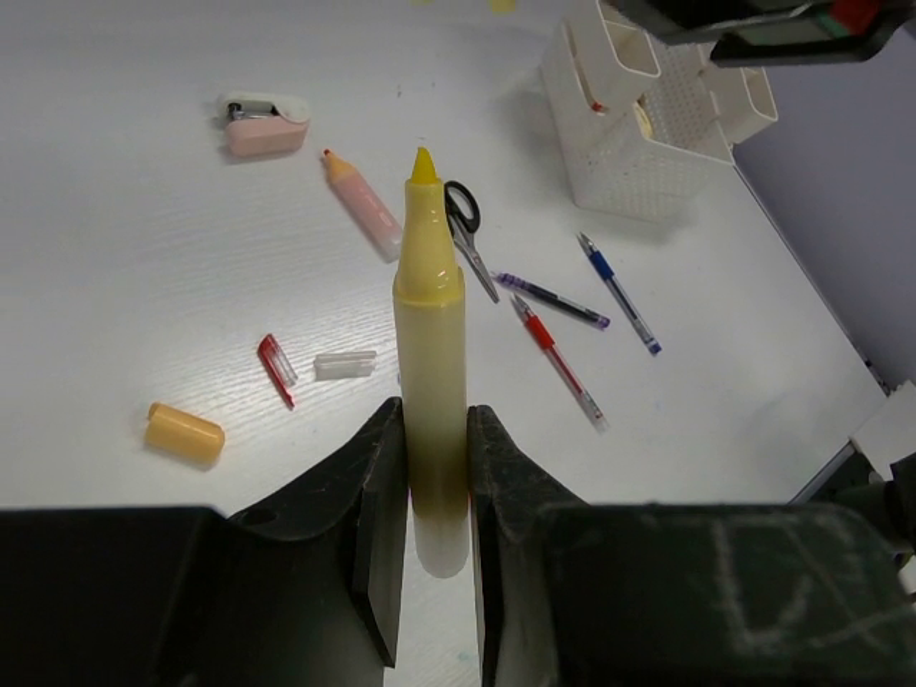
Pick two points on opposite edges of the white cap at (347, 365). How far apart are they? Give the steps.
True size ≈ 4.2 cm
Edges: (314, 368), (375, 363)
Size in the image = sqrt((375 - 314)^2 + (368 - 363)^2) = 61 px
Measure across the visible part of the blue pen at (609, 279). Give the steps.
True size ≈ 13.7 cm
Edges: (579, 233), (658, 352)
Size in the image = sqrt((658 - 579)^2 + (352 - 233)^2) = 143 px
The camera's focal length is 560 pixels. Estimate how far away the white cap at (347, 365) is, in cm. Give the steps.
Distance from the camera = focal length * true size / size in the image = 560 * 4.2 / 61 = 38.6 cm
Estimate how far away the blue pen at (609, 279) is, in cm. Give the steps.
Distance from the camera = focal length * true size / size in the image = 560 * 13.7 / 143 = 53.7 cm
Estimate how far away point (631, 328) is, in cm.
52.5
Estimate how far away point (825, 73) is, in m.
0.681
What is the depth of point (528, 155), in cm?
55.8
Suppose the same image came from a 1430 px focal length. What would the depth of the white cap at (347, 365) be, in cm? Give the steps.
Distance from the camera = focal length * true size / size in the image = 1430 * 4.2 / 61 = 98.5 cm
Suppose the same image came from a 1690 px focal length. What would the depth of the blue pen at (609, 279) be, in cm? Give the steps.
Distance from the camera = focal length * true size / size in the image = 1690 * 13.7 / 143 = 161.9 cm
